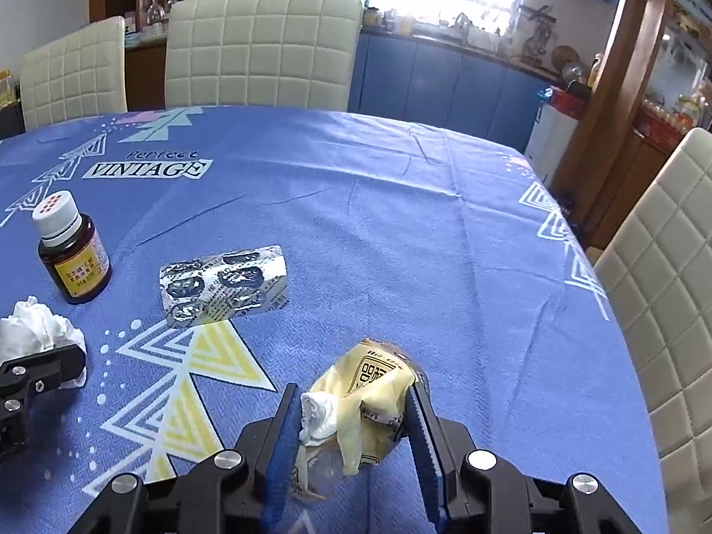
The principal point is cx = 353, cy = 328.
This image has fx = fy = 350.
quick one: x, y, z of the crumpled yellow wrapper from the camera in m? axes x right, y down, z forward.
(0.005, 0.028, 0.116)
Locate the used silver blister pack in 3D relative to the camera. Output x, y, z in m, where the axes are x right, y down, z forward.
(-0.072, -0.014, 0.185)
